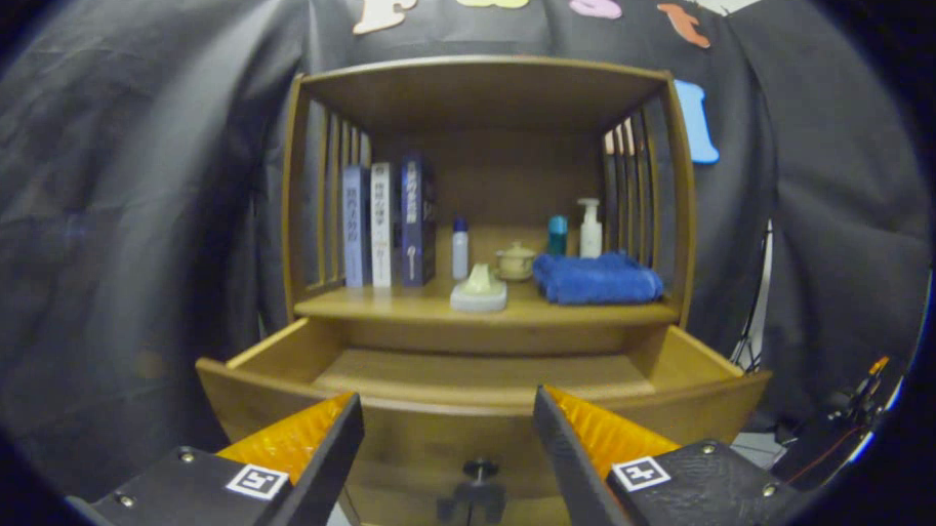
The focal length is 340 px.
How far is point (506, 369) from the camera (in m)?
0.485
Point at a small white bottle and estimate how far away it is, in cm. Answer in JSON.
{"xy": [459, 250], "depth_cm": 64.7}
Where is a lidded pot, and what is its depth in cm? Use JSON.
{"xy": [515, 263], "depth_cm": 62.3}
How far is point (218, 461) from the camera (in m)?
0.064
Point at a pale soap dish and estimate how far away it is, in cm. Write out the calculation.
Location: (479, 292)
Edge pixels: (453, 287), (506, 287)
Span in the image = 506 - 453 = 53 px
Actual span ≈ 7.1 cm
Distance from the camera = focal length * actual span / span in the image = 340 * 7.1 / 53 = 45.5 cm
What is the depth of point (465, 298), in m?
0.425
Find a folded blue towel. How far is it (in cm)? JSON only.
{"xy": [597, 280], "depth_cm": 43.0}
